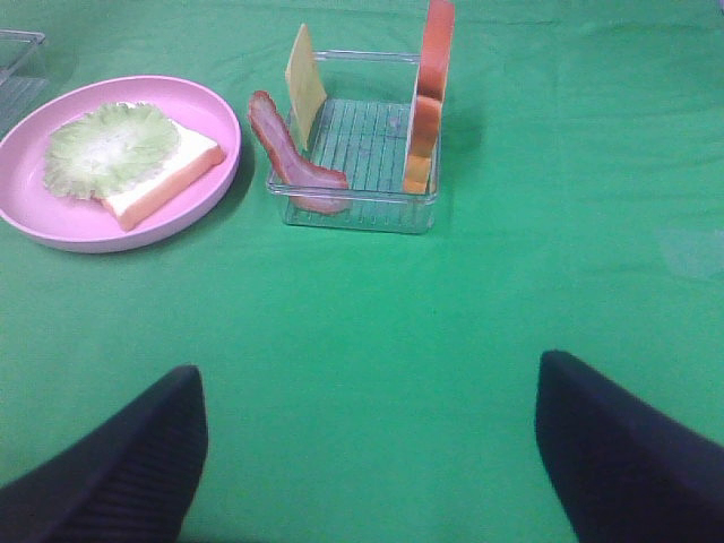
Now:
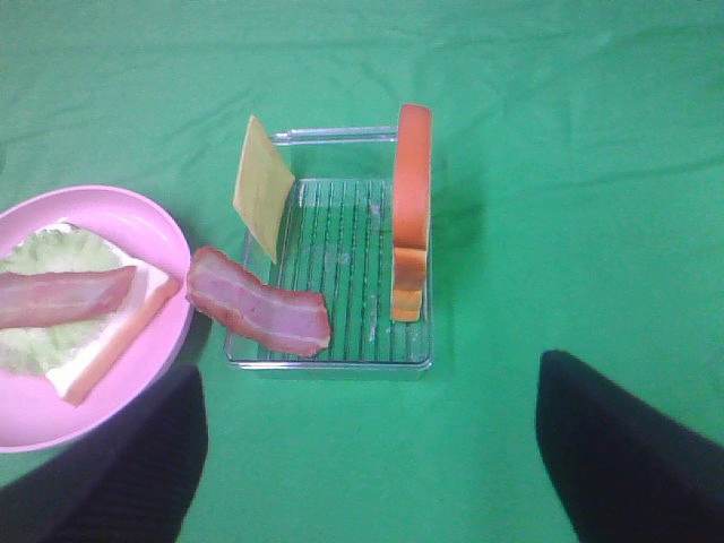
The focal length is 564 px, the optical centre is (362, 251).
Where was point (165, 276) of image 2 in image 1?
[215, 143]
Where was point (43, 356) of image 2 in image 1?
[106, 185]
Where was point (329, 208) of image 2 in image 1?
[354, 119]
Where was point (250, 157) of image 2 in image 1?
[298, 54]
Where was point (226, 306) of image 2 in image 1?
[272, 145]
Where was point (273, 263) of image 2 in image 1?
[305, 149]
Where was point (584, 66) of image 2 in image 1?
[569, 44]
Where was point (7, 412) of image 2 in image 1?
[65, 230]
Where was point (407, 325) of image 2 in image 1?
[414, 198]
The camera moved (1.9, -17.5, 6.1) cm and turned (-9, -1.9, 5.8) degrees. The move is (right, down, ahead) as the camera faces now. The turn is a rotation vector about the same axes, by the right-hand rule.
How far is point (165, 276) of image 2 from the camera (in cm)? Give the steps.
In image 1: (215, 143)
Lens distortion: small
Corrected for the turn = (215, 143) rotated by (9, 1.9, -5.8) degrees = (214, 64)
Disparity in y = 64 - 276 = -212 px
Pixels from centre = 64 - 251 = -187 px
Depth = (focal length * move down - pixels from centre * move ahead) / disparity = (564 * (-17.5) - (-187) * 6.1) / (-212) = (-9870 - (-1140.7)) / (-212) = -8729.3 / (-212) = 41.2 cm
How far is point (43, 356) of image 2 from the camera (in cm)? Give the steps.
In image 1: (106, 185)
Lens distortion: small
Corrected for the turn = (106, 185) rotated by (9, 1.9, -5.8) degrees = (112, 121)
Disparity in y = 121 - 356 = -235 px
Pixels from centre = 121 - 251 = -130 px
Depth = (focal length * move down - pixels from centre * move ahead) / disparity = (564 * (-17.5) - (-130) * 6.1) / (-235) = (-9870 - (-793)) / (-235) = -9077 / (-235) = 38.6 cm
